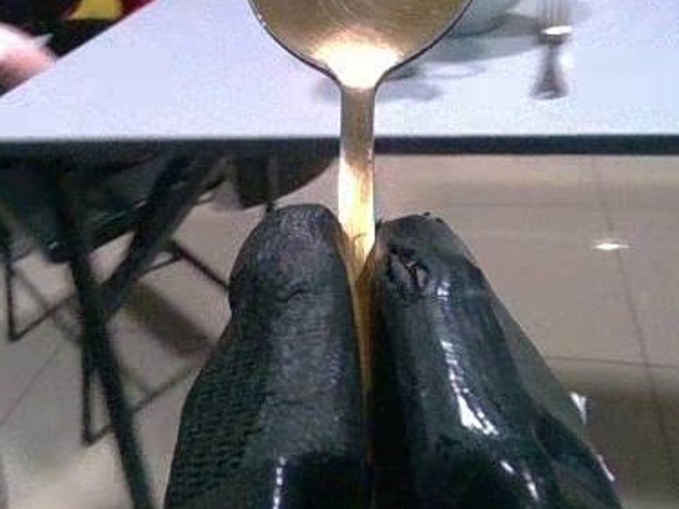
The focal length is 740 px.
The camera is separated from the surface at (449, 364) by 0.066 m.
The range from the camera to the surface at (513, 140) is 0.485 m.
Looking through the camera, the surface at (516, 46) is about 0.629 m away.
From the lens, the surface at (375, 276) is about 0.082 m away.
From the lens, the surface at (459, 379) is about 0.064 m away.
The z-distance from the camera to the surface at (515, 24) is 0.685 m.
